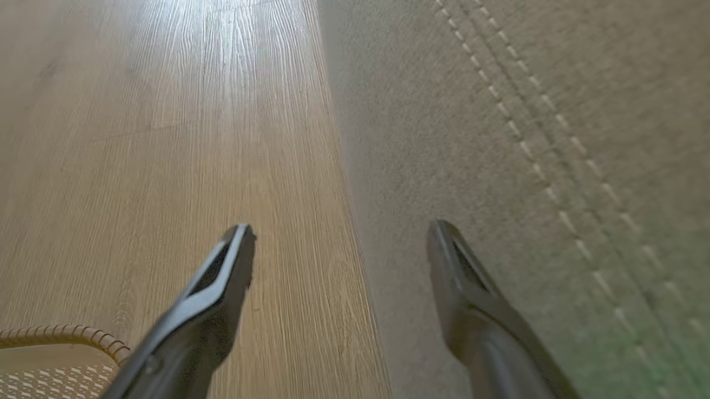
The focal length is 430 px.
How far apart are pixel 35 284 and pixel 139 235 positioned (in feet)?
0.402

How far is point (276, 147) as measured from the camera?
55.2 cm

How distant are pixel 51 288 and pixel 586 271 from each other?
21.25 inches

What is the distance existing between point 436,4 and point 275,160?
16.36 inches

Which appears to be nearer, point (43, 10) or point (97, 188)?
point (97, 188)

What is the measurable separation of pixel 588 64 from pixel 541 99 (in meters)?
0.012

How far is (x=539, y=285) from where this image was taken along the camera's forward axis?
3.92 inches

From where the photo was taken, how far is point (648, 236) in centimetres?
8.1

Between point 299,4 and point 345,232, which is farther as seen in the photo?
point 299,4

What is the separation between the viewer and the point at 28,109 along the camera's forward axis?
65.1cm

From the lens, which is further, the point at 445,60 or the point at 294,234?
the point at 294,234

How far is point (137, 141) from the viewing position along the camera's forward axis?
1.910 feet

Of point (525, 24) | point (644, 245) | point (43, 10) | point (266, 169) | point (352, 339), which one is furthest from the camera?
point (43, 10)

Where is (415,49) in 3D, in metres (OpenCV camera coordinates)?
(0.022, -0.055, 0.153)

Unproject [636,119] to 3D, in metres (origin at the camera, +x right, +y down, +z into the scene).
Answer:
(0.057, -0.016, 0.087)

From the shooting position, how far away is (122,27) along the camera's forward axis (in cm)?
76.8

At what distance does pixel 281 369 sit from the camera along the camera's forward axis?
0.395 meters

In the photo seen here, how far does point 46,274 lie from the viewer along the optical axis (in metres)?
0.474

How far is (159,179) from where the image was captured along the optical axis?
1.770 feet

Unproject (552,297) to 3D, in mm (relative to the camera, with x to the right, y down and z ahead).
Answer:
(42, 21, 96)

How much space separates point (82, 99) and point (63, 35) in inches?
9.29

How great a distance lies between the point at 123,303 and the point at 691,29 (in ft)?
1.626

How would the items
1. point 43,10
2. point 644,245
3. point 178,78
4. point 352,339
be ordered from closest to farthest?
1. point 644,245
2. point 352,339
3. point 178,78
4. point 43,10
